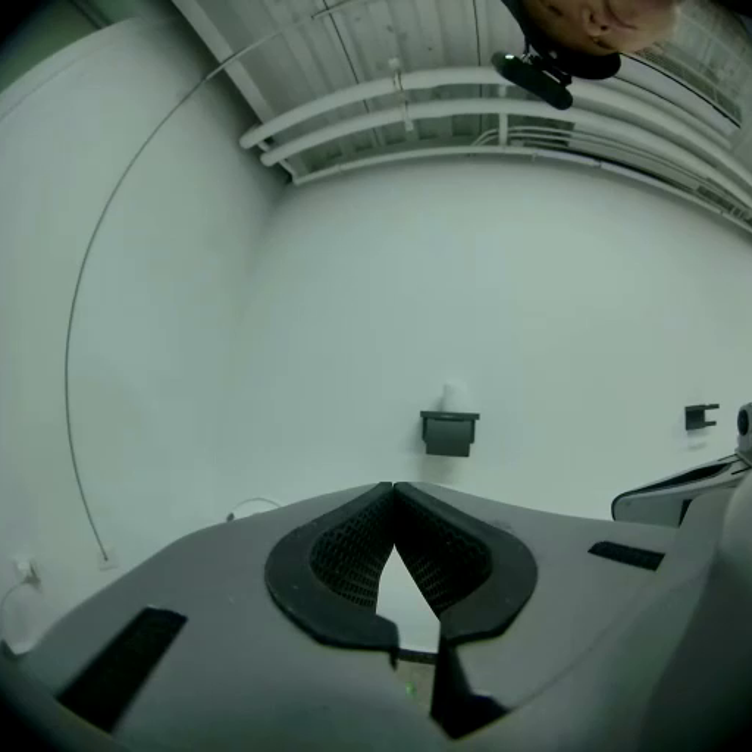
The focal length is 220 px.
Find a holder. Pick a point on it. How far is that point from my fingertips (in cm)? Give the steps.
Where the fingertips would meet: at (401, 478), depth ≈ 11.0 cm
Holder: at (451, 431), depth ≈ 62.2 cm
Forward = object depth − fingertip depth = 62.2 − 11.0 = 51.2 cm
Right of the fingertips ≈ 18.2 cm
Down from the fingertips ≈ 10.7 cm
Distance = √(forward² + right² + down²) = √(51.2² + 18.2² + 10.7²) = 55.4 cm
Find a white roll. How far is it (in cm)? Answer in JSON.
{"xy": [454, 395], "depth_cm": 68.0}
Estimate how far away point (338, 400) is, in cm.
81.8
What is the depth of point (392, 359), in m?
0.802
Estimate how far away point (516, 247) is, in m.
0.782
